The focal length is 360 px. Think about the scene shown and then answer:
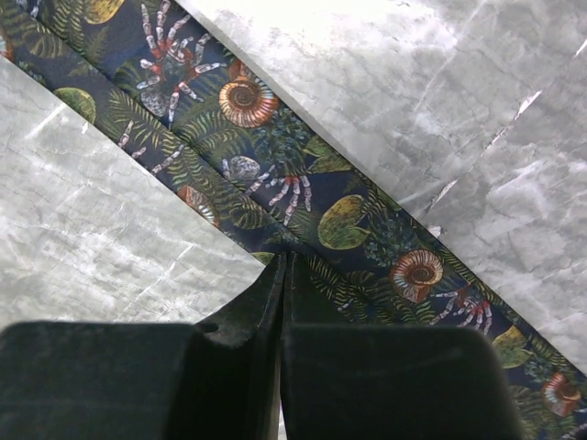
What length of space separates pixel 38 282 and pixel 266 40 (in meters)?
0.147

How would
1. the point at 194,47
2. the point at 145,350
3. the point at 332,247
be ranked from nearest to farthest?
the point at 145,350 → the point at 194,47 → the point at 332,247

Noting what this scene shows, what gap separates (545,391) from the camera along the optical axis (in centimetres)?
15.8

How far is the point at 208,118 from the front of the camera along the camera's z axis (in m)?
0.130

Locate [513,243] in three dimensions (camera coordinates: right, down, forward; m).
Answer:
(0.086, 0.010, 0.144)

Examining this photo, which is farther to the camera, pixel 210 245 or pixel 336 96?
pixel 210 245

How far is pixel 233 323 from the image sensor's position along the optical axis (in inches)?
3.10

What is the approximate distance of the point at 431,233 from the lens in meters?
0.145

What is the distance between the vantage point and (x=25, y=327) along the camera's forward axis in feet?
0.112

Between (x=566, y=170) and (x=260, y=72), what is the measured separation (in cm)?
11.9

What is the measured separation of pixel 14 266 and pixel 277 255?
4.81 inches

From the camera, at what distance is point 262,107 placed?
0.128m

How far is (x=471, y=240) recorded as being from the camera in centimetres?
14.5

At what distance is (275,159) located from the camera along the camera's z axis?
0.133 metres

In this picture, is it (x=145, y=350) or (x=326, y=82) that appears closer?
(x=145, y=350)

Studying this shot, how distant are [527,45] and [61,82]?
16.2 centimetres

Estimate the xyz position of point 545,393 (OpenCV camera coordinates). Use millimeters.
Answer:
(109, 78, 158)

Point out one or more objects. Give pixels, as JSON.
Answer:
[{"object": "tie", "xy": [276, 156]}]
